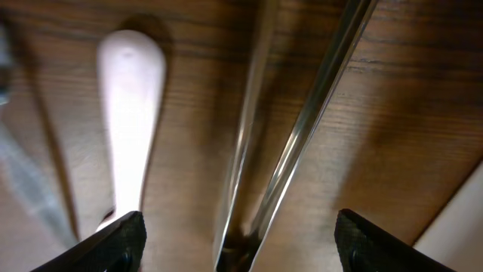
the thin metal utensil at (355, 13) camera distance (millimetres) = 85
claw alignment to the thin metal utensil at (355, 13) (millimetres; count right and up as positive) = 41, 73
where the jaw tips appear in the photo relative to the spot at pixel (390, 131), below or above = below
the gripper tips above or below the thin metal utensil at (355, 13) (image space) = below
